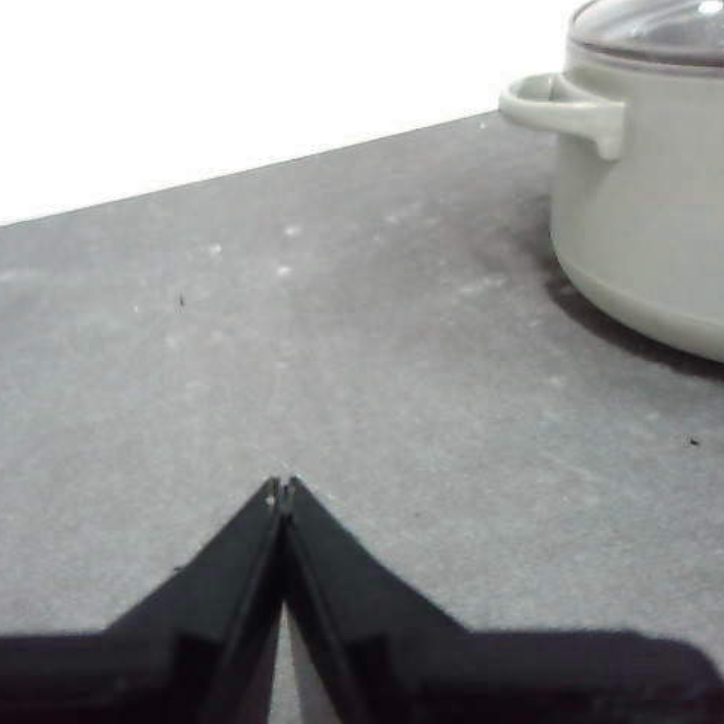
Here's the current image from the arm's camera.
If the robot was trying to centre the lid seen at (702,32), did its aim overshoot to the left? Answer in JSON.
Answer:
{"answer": "yes"}
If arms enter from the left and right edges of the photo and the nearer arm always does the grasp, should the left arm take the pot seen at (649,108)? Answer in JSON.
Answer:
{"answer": "no"}
